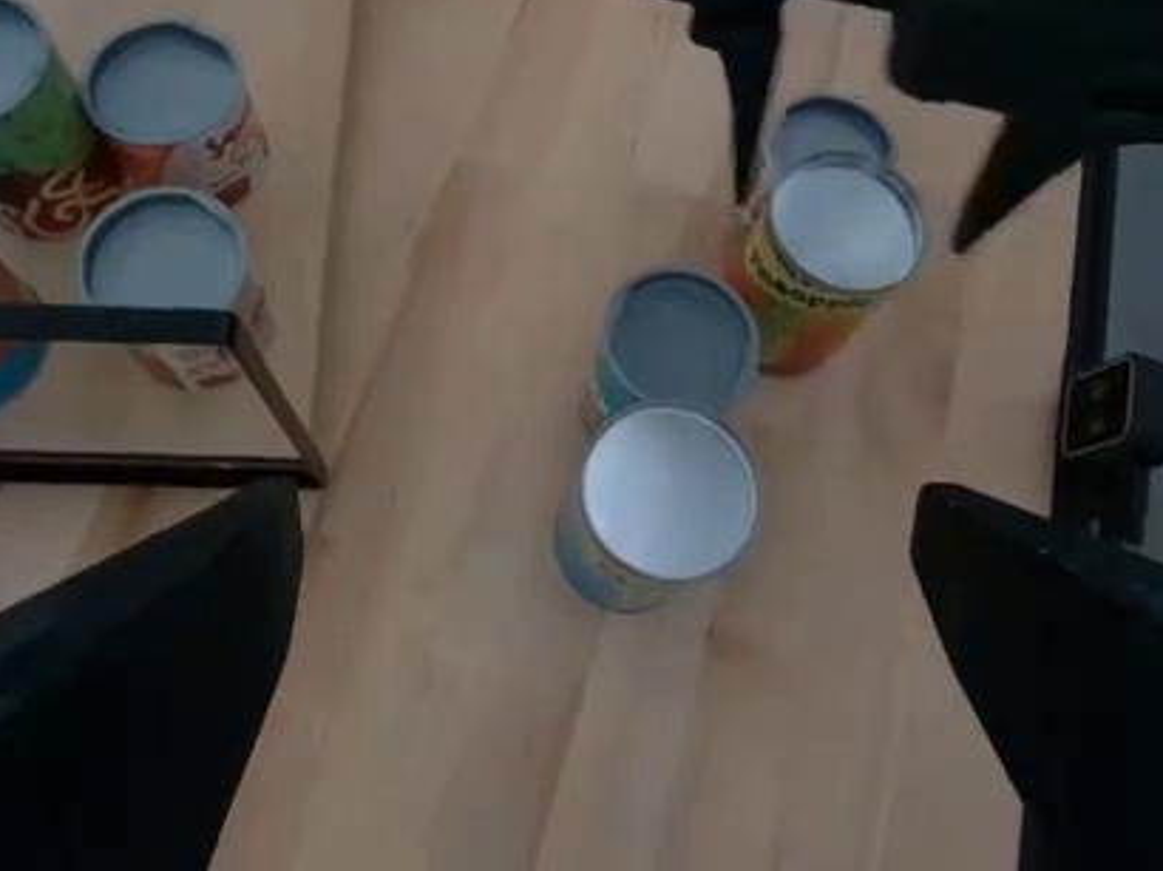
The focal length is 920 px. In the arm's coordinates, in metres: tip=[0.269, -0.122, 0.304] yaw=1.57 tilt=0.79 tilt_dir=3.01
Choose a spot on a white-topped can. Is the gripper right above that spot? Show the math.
White-topped can: at (659, 517)
Where the gripper would land: (475, 716)
Error right in the image ≈ 0.060 m
Error up in the image ≈ 0.062 m
Image right, in the arm's axes = (cos(yaw), sin(yaw)) = (cos(1.57), sin(1.57)) = (0.001, 1.000)
Image up, in the arm's axes = (-sin(yaw), cos(yaw)) = (-1.000, 0.001)
Move = error right × image right + error up × image up = 0.060 × (0.001, 1.000) + 0.062 × (-1.000, 0.001) = (-0.062, 0.060) m
Goal = tip + move = (0.269, -0.122) + (-0.062, 0.060) = (0.207, -0.062) m
Length of the move = √((-0.062)² + 0.060²) = 0.086 m
Lined up (within 0.02 m)? 0.086 ≥ 0.02, so no
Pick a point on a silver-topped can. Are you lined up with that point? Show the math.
Silver-topped can: at (168, 92)
Where the gripper would land: (475, 716)
Error right in the image ≈ -0.138 m
Error up in the image ≈ 0.233 m
Image right, in the arm's axes = (cos(yaw), sin(yaw)) = (cos(1.57), sin(1.57)) = (0.001, 1.000)
Image up, in the arm's axes = (-sin(yaw), cos(yaw)) = (-1.000, 0.001)
Move = error right × image right + error up × image up = -0.138 × (0.001, 1.000) + 0.233 × (-1.000, 0.001) = (-0.233, -0.138) m
Goal = tip + move = (0.269, -0.122) + (-0.233, -0.138) = (0.036, -0.260) m
Length of the move = √((-0.233)² + (-0.138)²) = 0.271 m
Lined up (within 0.02 m)? 0.271 ≥ 0.02, so no
